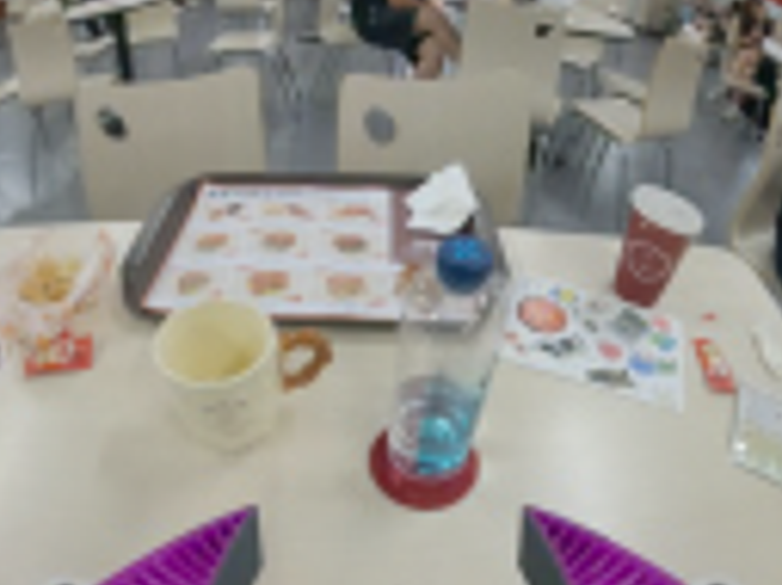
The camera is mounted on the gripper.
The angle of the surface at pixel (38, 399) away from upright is 90 deg.
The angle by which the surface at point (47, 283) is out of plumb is 80 deg.
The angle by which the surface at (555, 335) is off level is 1 deg.
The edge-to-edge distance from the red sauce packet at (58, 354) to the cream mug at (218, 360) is 13 centimetres.
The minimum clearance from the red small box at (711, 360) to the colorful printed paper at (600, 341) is 2 centimetres.
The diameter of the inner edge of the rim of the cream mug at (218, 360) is 9 centimetres.
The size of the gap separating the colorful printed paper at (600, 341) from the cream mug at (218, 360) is 20 centimetres.
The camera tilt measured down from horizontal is 41 deg.
